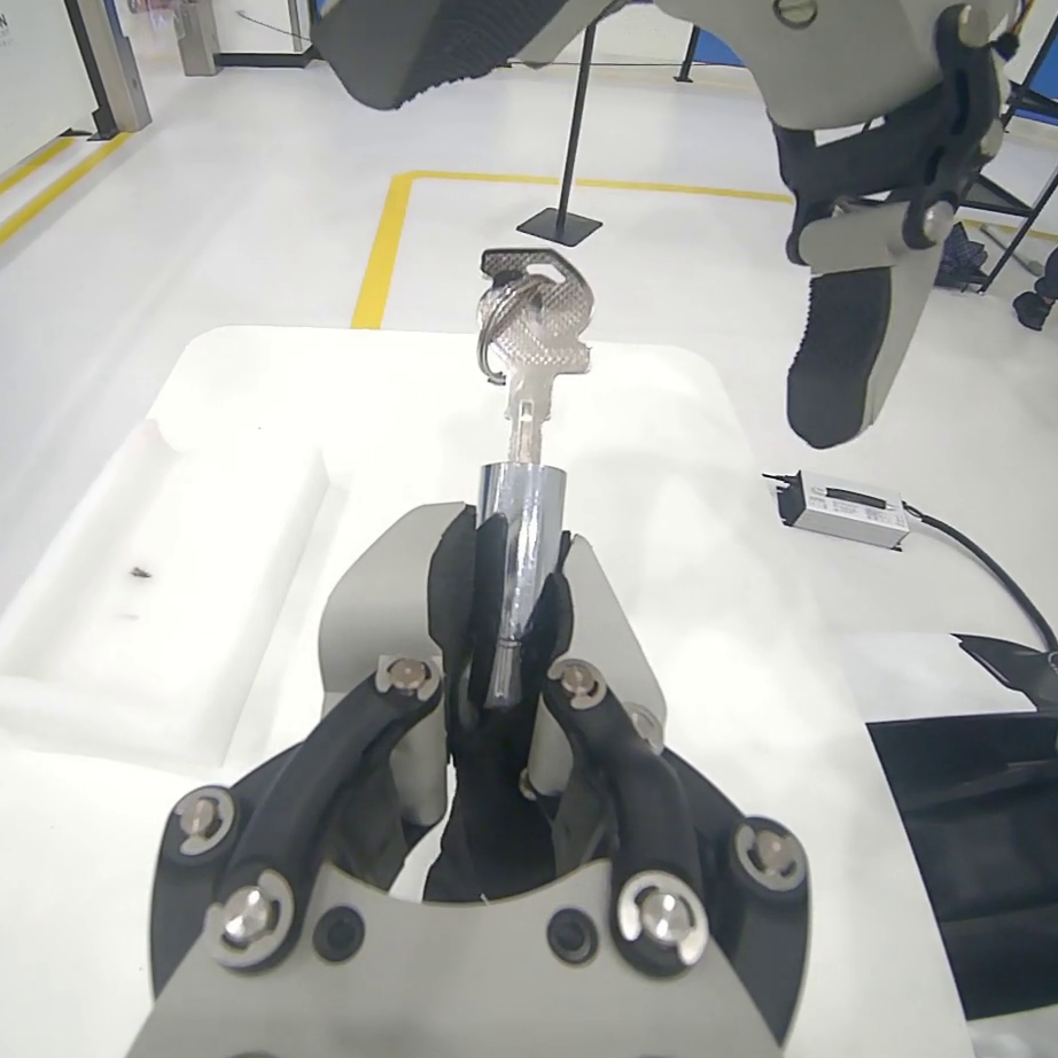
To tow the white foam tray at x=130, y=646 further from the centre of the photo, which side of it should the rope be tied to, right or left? left
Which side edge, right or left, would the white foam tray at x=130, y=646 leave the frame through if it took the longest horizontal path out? right
